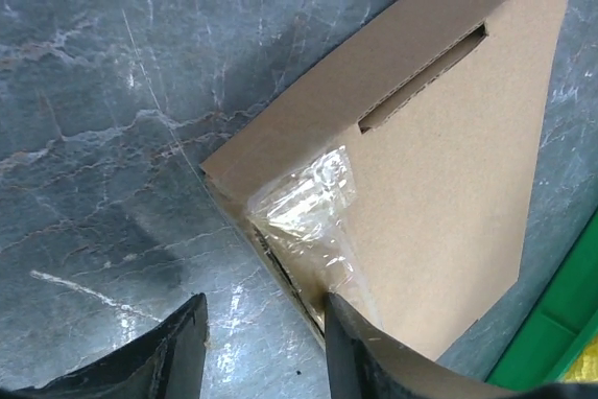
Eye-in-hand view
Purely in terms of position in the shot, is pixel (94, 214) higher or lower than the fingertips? In the shot, pixel (94, 214) appears higher than the fingertips.
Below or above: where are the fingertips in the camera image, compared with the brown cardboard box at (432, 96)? The fingertips appear below the brown cardboard box at (432, 96) in the camera image.
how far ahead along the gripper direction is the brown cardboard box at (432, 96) Something like 31 millimetres.
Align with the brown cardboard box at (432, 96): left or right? That's right.
